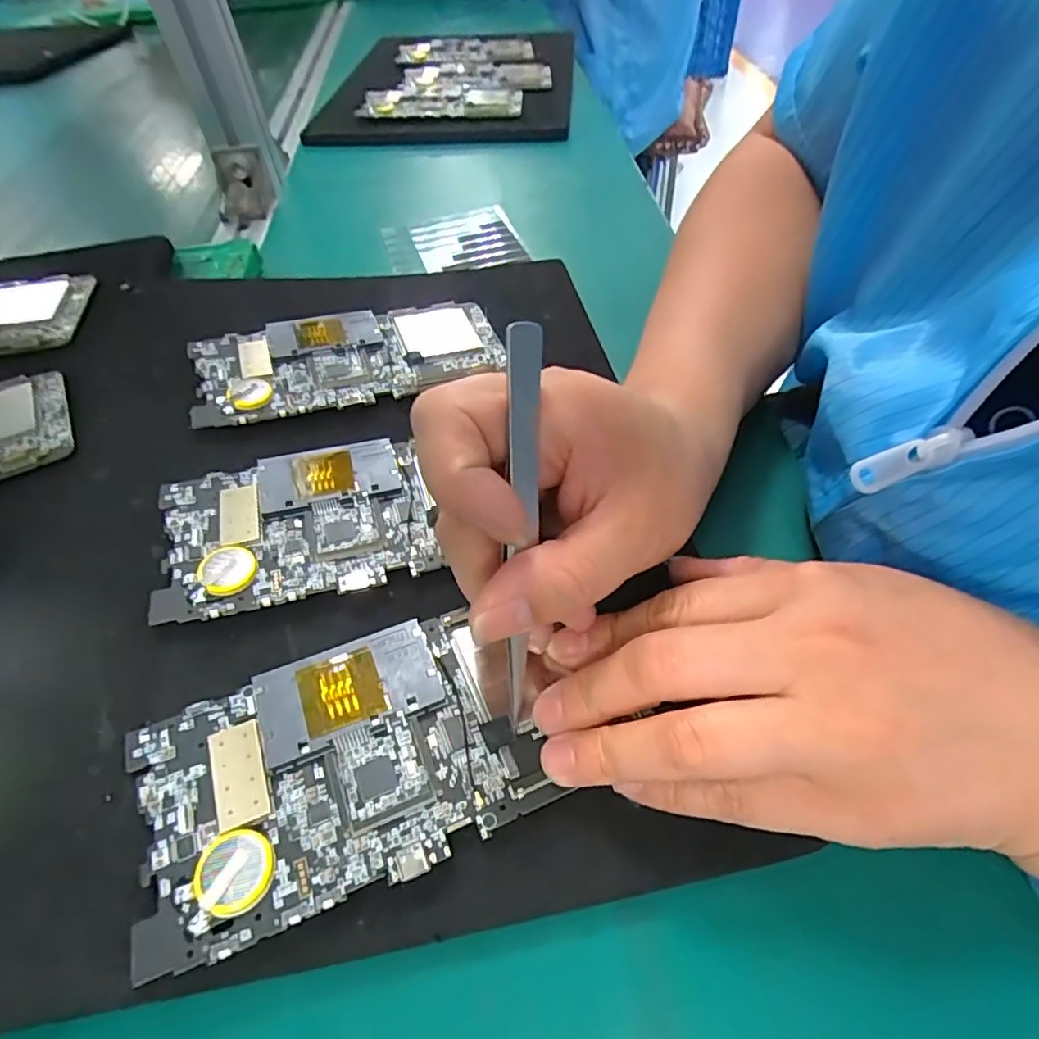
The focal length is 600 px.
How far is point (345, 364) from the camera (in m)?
0.303
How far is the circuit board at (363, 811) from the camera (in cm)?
18.4
